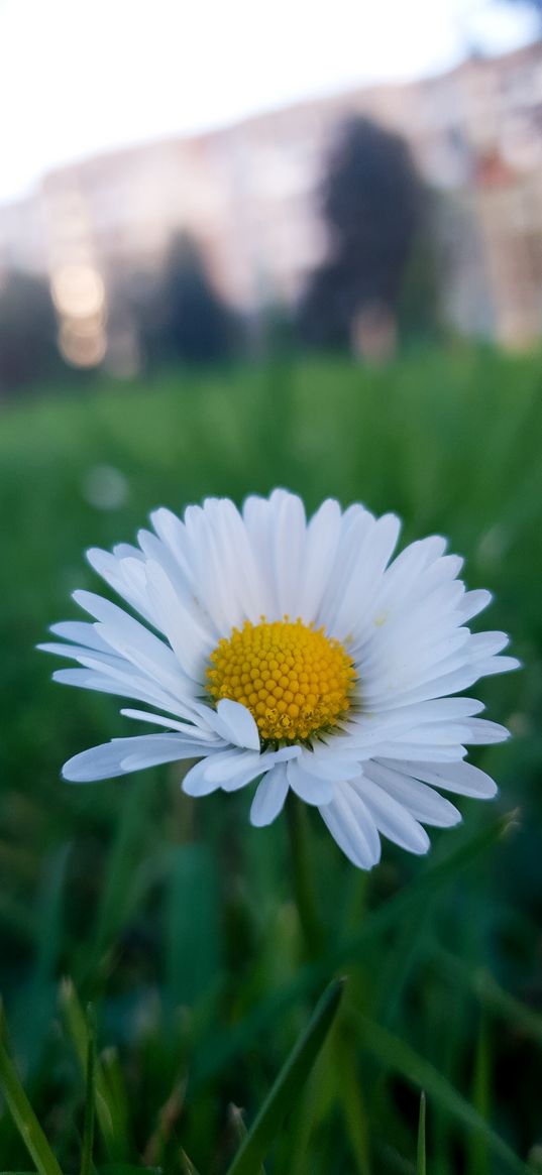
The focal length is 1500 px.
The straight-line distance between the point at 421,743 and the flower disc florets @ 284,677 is 0.014 m.
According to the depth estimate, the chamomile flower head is 0.080 m from the camera.
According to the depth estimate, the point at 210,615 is 0.085 m from the camera.
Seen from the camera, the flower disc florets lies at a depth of 0.080 m.
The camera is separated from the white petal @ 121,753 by 0.071 m.
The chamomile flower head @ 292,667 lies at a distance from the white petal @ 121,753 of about 0.013 m.
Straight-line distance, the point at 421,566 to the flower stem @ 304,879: 0.018 m.
